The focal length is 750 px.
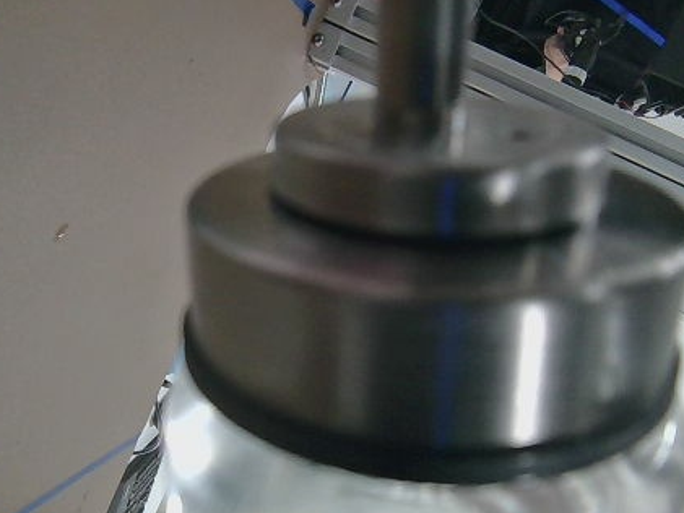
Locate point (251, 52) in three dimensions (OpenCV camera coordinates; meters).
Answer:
(-0.062, -0.137, 0.516)

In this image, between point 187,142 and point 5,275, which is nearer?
point 5,275

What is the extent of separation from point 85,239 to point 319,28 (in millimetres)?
290

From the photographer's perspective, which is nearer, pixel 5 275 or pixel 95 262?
pixel 5 275

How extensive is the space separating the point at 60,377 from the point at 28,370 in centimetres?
4.8

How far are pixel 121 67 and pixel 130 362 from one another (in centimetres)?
28.2

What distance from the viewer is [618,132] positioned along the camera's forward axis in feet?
1.901

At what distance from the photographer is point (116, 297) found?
48.9 cm

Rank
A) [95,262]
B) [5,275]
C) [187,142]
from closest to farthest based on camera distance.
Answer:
[5,275] → [95,262] → [187,142]

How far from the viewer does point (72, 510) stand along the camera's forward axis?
0.606 m

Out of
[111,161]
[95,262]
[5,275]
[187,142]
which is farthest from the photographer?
[187,142]

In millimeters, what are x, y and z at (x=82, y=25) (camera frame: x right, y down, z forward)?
(-109, -97, 319)

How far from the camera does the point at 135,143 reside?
16.28 inches

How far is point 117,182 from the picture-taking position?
41.6cm

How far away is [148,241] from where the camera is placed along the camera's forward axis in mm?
497

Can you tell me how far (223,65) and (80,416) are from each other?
0.265m

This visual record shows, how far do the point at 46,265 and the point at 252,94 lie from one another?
0.232m

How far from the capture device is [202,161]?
52.4 centimetres

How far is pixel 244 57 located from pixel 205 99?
49 millimetres

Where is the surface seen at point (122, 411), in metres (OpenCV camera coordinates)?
(-0.182, 0.129, 0.612)

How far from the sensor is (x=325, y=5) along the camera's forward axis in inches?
23.87

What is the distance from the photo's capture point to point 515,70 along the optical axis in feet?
1.925

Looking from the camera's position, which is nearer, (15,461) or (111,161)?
(111,161)
